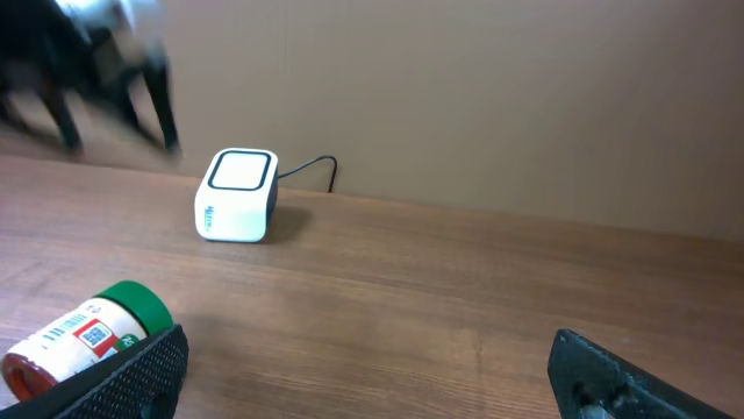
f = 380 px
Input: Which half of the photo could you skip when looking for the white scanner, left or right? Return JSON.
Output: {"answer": "right"}
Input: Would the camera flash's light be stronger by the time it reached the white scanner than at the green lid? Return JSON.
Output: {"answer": "no"}
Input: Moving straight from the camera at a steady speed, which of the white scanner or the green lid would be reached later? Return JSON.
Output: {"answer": "the white scanner"}
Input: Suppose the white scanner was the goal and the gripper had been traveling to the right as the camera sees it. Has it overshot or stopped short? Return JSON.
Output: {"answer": "overshot"}
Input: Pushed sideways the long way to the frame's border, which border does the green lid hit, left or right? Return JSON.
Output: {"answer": "right"}
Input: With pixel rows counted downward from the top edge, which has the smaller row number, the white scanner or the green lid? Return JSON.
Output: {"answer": "the white scanner"}
